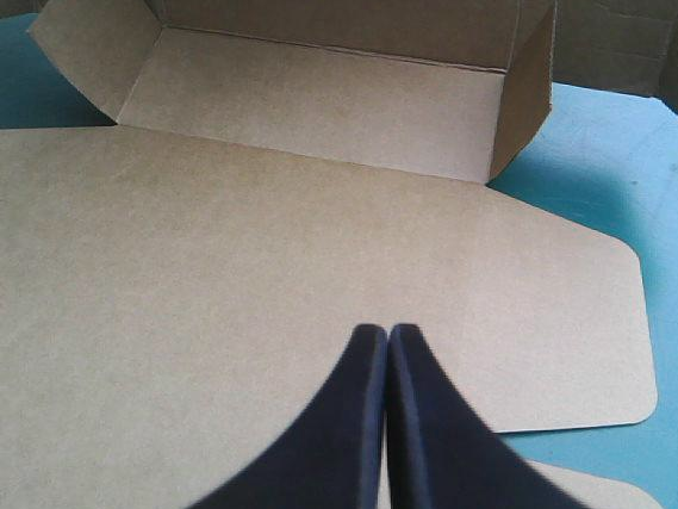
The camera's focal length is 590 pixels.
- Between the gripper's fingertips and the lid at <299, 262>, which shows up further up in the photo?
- the lid at <299, 262>
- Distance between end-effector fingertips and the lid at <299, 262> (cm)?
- 23.0 centimeters
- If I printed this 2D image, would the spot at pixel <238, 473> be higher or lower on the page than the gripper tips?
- lower
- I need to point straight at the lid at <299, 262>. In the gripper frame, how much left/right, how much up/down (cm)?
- left: 4.9 centimeters, then down: 7.8 centimeters
